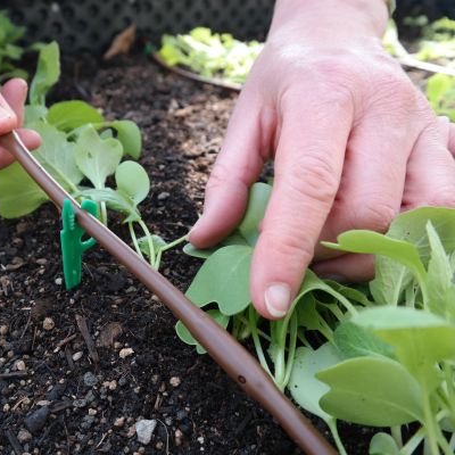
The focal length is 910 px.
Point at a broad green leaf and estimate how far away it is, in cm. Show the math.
Location: (371, 393)
Edges: (316, 377), (421, 400)
Span in the image = √((421 - 316)² + (400 - 377)²) = 107 px
Physical span ≈ 3.6 cm
Depth = focal length × physical span / span in the image = 910 × 3.6 / 107 = 30.6 cm
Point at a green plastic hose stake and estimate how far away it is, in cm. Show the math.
Location: (74, 241)
Edges: (71, 288), (83, 200)
Span in the image = √((83 - 71)² + (288 - 200)²) = 89 px
Physical span ≈ 3.8 cm
Depth = focal length × physical span / span in the image = 910 × 3.8 / 89 = 38.9 cm
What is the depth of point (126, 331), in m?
0.39
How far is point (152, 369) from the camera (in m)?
0.38
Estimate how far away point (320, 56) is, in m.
0.39
